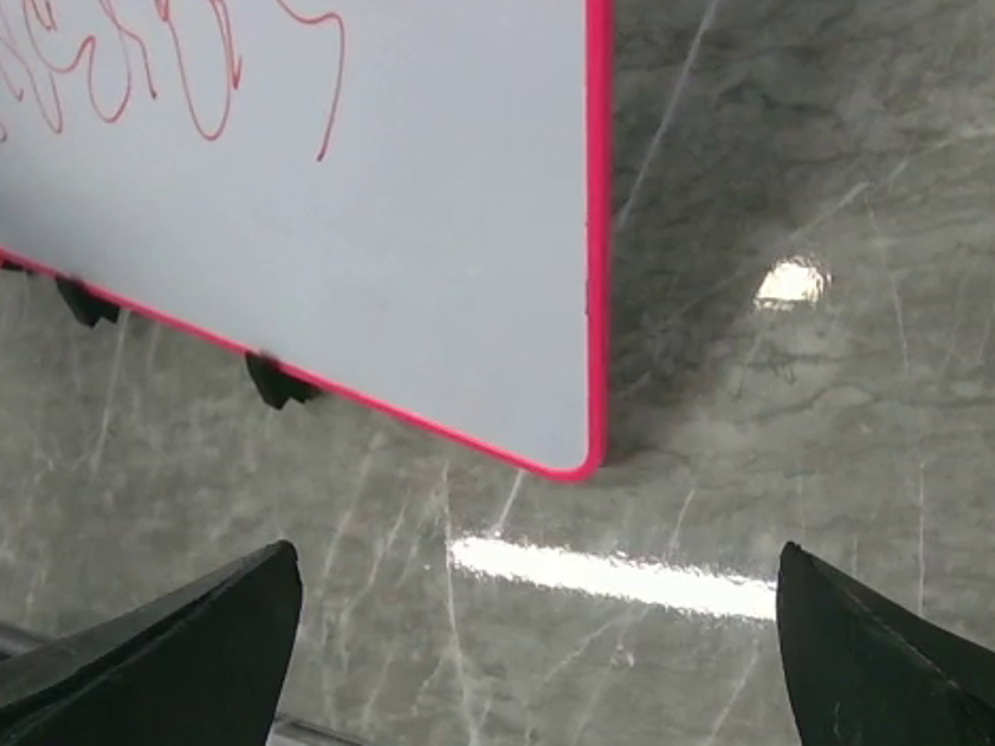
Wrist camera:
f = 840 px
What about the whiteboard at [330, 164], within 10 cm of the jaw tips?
No
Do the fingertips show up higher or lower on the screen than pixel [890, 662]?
Higher
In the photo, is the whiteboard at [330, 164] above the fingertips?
Yes
